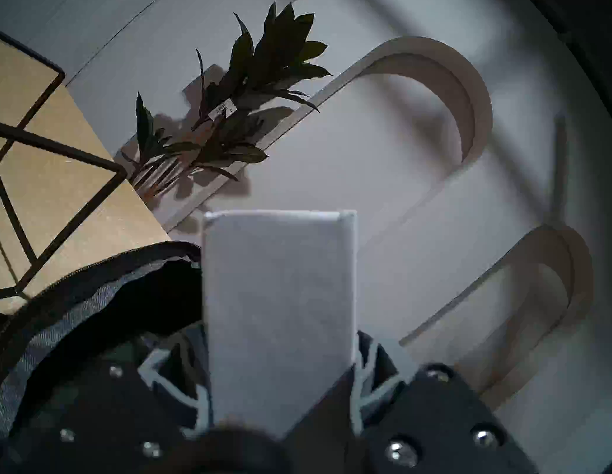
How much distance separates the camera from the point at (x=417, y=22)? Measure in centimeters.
Around 141.2 cm.
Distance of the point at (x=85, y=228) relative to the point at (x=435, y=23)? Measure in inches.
Around 74.1 in.
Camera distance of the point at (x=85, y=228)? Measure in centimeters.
Around 30.0 cm.
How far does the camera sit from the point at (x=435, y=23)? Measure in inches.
Around 55.7 in.
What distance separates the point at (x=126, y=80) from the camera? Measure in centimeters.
Around 158.2 cm.
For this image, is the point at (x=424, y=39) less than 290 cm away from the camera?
Yes.
